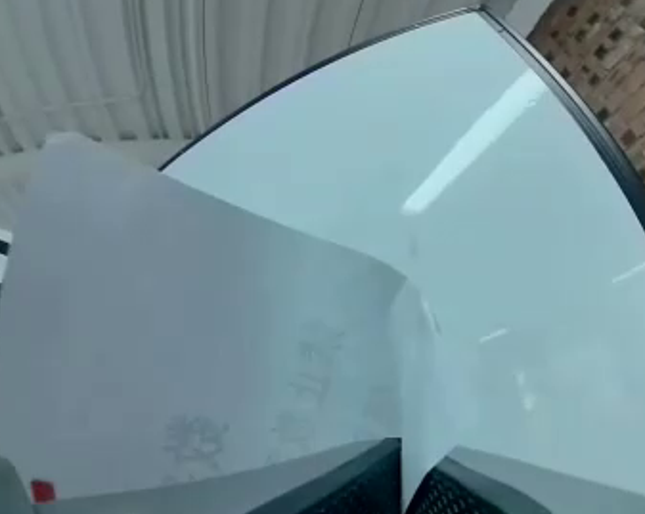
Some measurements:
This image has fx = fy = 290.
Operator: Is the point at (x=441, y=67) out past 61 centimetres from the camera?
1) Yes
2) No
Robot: 2)
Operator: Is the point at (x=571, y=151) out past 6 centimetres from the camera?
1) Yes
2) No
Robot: 1)
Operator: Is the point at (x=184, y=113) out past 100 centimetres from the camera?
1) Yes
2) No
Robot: 1)
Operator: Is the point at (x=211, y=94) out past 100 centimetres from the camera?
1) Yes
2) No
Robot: 1)
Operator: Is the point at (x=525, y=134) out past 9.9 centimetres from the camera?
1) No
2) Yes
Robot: 2)
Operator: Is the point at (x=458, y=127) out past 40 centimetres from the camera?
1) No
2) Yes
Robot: 1)
